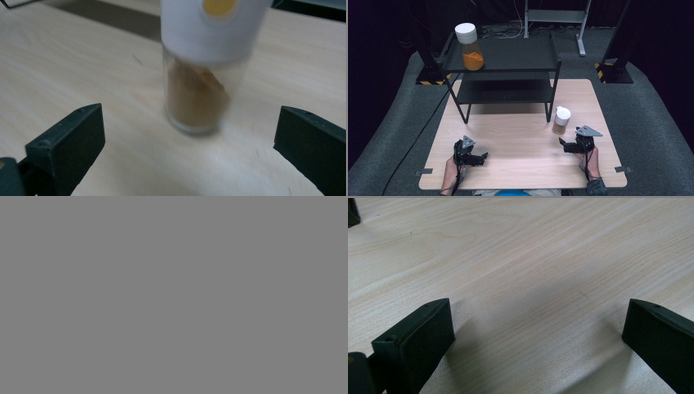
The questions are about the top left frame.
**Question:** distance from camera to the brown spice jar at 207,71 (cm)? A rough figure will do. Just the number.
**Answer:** 12

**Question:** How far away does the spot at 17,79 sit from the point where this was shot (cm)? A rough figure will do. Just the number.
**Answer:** 22

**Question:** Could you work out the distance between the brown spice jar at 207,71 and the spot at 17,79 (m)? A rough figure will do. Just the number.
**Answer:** 0.23

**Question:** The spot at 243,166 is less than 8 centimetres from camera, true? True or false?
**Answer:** false

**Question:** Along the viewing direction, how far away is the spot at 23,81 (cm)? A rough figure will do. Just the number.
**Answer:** 21

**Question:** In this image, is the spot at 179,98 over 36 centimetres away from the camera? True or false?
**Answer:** false

